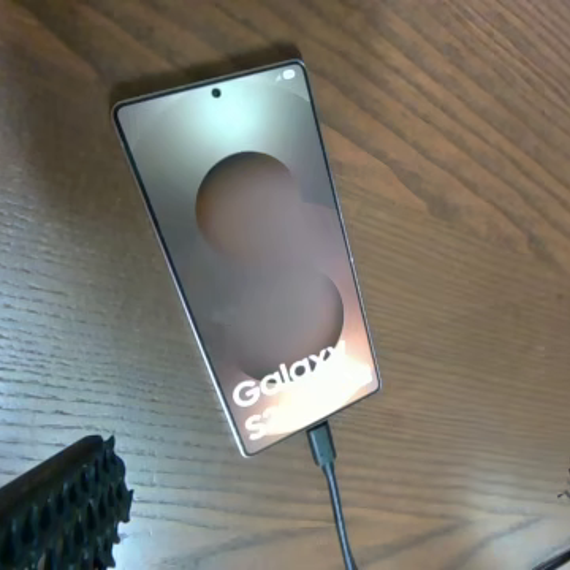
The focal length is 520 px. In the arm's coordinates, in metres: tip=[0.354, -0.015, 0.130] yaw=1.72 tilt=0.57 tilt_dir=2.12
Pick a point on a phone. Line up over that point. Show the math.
Phone: at (220, 135)
Spot straight below the gripper: (170, 296)
Error right in the picture ≈ 0.021 m
Error up in the picture ≈ 0.064 m
Picture right, in the arm's axes = (cos(yaw), sin(yaw)) = (cos(1.72), sin(1.72)) = (-0.149, 0.989)
Picture up, in the arm's axes = (-sin(yaw), cos(yaw)) = (-0.989, -0.149)
Move = error right × picture right + error up × picture up = 0.021 × (-0.149, 0.989) + 0.064 × (-0.989, -0.149) = (-0.066, 0.011) m
New position = tip + move = (0.354, -0.015) + (-0.066, 0.011) = (0.288, -0.004) m
Distance to move = √((-0.066)² + 0.011²) = 0.067 m
Lined up already (within 0.02 m)? 0.067 ≥ 0.02, so no
